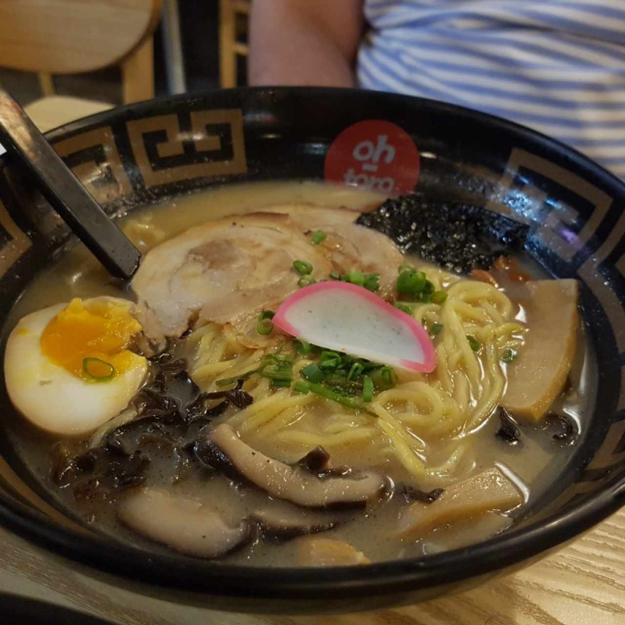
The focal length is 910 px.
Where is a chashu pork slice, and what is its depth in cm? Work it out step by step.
Location: (252, 268)
Opposite edges: (138, 296), (385, 236)
Apparent size = √((385 − 138)² + (296 − 236)²) = 254 px
Actual size ≈ 8.8 cm
Distance from the camera = focal length × actual size / apparent size = 910 × 8.8 / 254 = 31.5 cm
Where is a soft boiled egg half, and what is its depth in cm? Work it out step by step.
Location: (74, 364)
Opposite edges: (18, 409), (133, 317)
Apparent size = √((133 − 18)² + (409 − 317)²) = 147 px
Actual size ≈ 4.4 cm
Distance from the camera = focal length × actual size / apparent size = 910 × 4.4 / 147 = 27.2 cm
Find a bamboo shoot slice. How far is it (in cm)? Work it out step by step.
Location: (544, 349)
Opposite edges: (526, 418), (562, 281)
Apparent size = √((562 − 526)² + (418 − 281)²) = 142 px
Actual size ≈ 4.5 cm
Distance from the camera = focal length × actual size / apparent size = 910 × 4.5 / 142 = 28.8 cm
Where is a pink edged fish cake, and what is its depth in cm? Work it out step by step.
Location: (357, 325)
Opposite edges: (284, 301), (435, 353)
Apparent size = √((435 − 284)² + (353 − 301)²) = 160 px
Actual size ≈ 5.0 cm
Distance from the camera = focal length × actual size / apparent size = 910 × 5.0 / 160 = 28.4 cm
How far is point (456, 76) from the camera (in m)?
0.39
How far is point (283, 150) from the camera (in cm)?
35.8
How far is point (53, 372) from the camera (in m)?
0.27
